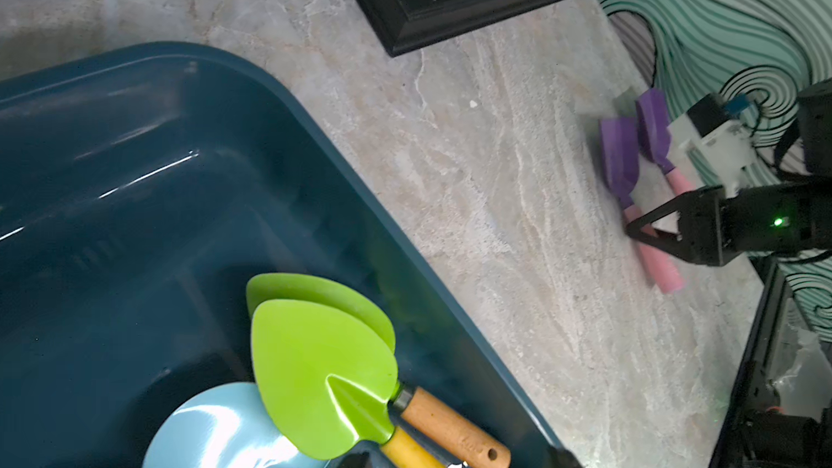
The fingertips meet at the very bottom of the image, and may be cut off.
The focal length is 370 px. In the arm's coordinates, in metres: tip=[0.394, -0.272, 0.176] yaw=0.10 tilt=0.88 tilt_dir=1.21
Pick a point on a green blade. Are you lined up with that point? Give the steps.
Green blade: at (324, 364)
Spot straight below the gripper: (339, 414)
Error right in the picture ≈ -0.012 m
Error up in the picture ≈ 0.026 m
Picture right, in the arm's axes = (cos(yaw), sin(yaw)) = (cos(0.10), sin(0.10)) = (0.995, 0.100)
Picture up, in the arm's axes = (-sin(yaw), cos(yaw)) = (-0.100, 0.995)
Move = error right × picture right + error up × picture up = -0.012 × (0.995, 0.100) + 0.026 × (-0.100, 0.995) = (-0.015, 0.025) m
Goal = tip + move = (0.394, -0.272) + (-0.015, 0.025) = (0.379, -0.247) m
Distance to move = √((-0.015)² + 0.025²) = 0.029 m
Lined up (within 0.02 m)? 0.029 ≥ 0.02, so no
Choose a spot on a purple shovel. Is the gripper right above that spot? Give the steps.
Purple shovel: at (618, 130)
Spot straight below the gripper: (339, 414)
Error right in the picture ≈ 0.291 m
Error up in the picture ≈ 0.272 m
Picture right, in the arm's axes = (cos(yaw), sin(yaw)) = (cos(0.10), sin(0.10)) = (0.995, 0.100)
Picture up, in the arm's axes = (-sin(yaw), cos(yaw)) = (-0.100, 0.995)
Move = error right × picture right + error up × picture up = 0.291 × (0.995, 0.100) + 0.272 × (-0.100, 0.995) = (0.262, 0.300) m
Goal = tip + move = (0.394, -0.272) + (0.262, 0.300) = (0.656, 0.028) m
Distance to move = √(0.262² + 0.300²) = 0.398 m
Lined up (within 0.02 m)? 0.398 ≥ 0.02, so no
